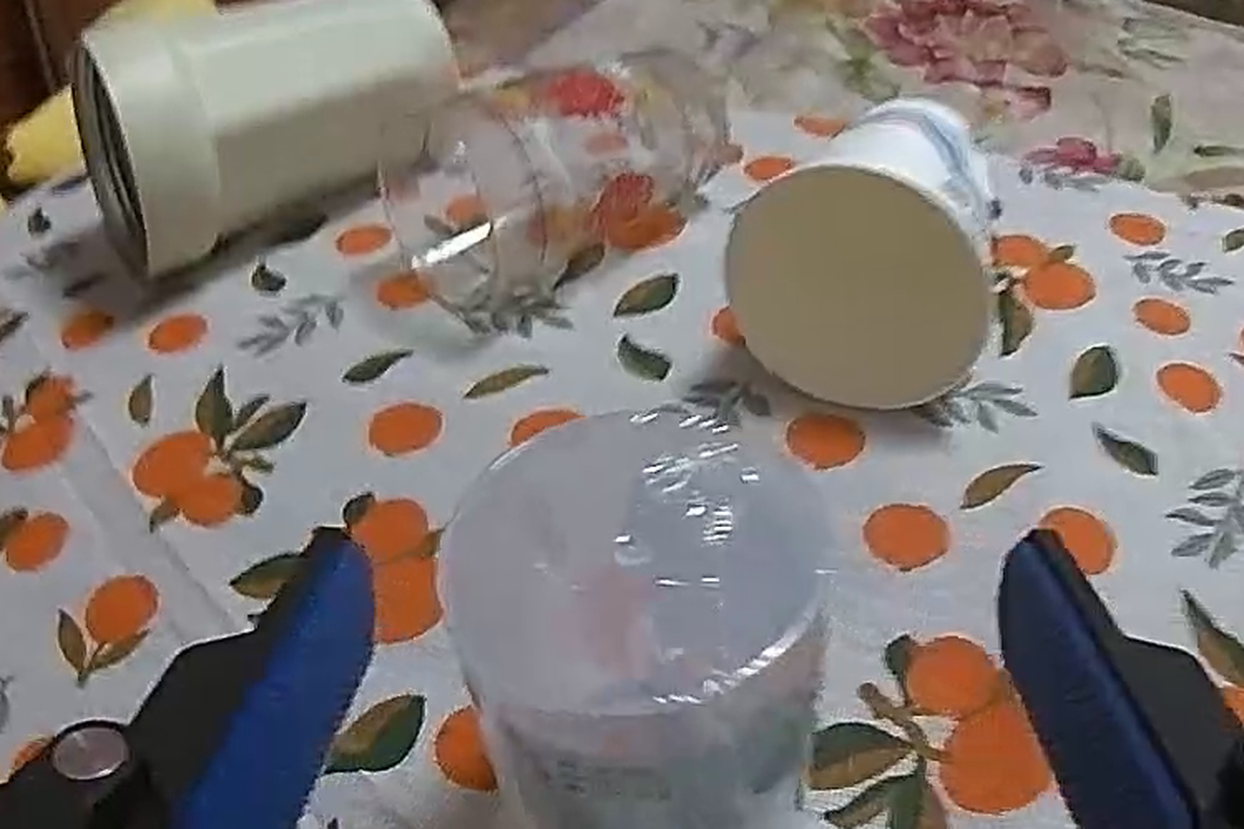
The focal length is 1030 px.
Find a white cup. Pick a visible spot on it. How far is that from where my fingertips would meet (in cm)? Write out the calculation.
Where the fingertips would meet: pixel (694, 567), depth ~ 12.9 cm
White cup: pixel (862, 294), depth ~ 25.9 cm
Forward = object depth - fingertip depth = 25.9 - 12.9 = 13.0 cm
Right of the fingertips ~ 4.4 cm
Down from the fingertips ~ -3.4 cm
Distance = sqrt(forward**2 + right**2 + down**2) = sqrt(13.0**2 + 4.4**2 + (-3.4)**2) = 14.1 cm
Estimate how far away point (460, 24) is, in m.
1.108
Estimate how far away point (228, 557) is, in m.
0.235
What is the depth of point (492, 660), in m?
0.121
